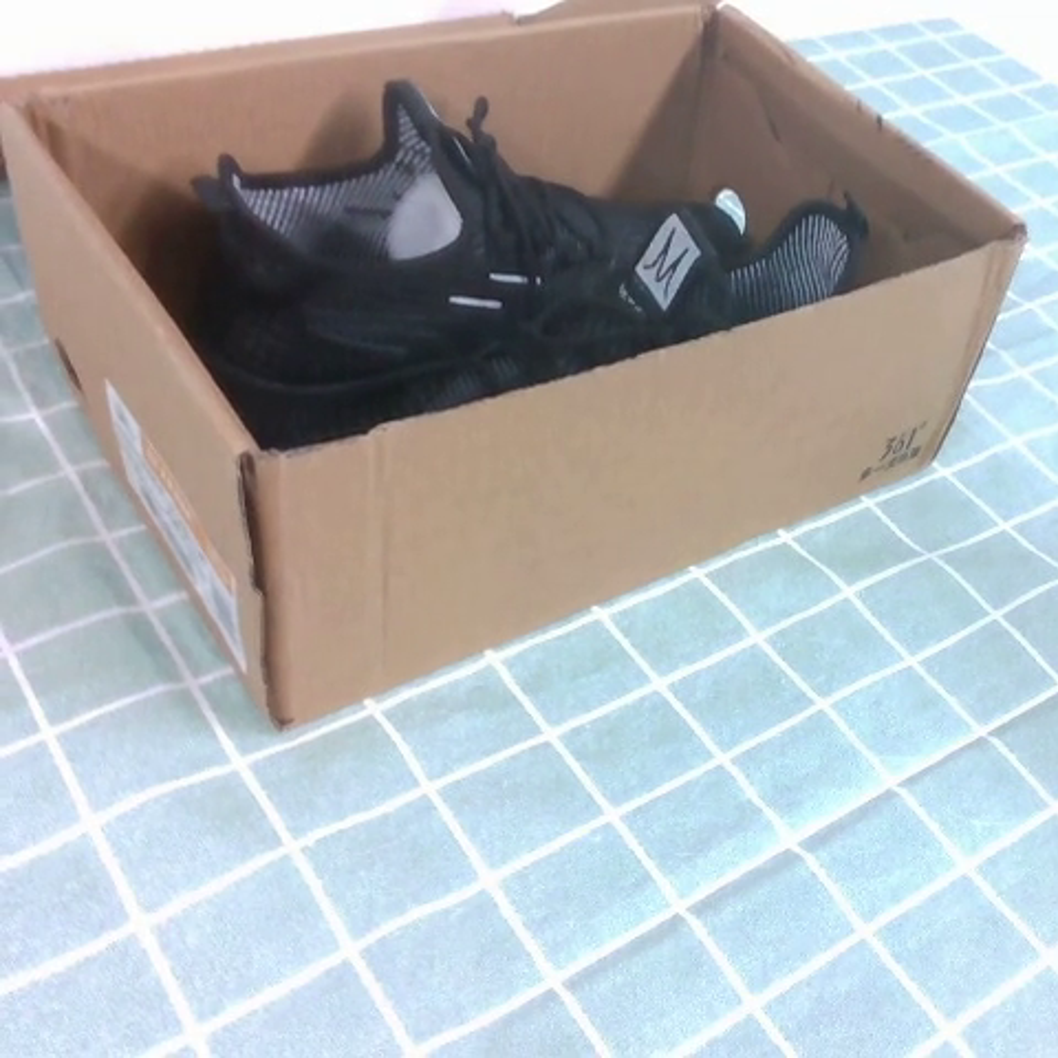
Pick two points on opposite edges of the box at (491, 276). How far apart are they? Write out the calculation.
True size ≈ 34.6 cm
Edge pixels: (100, 435), (880, 120)
Size in pixels = √((880 - 100)² + (435 - 120)²) = 841 px
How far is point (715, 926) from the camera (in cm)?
42.6
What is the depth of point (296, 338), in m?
0.519
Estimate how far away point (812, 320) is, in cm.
47.0
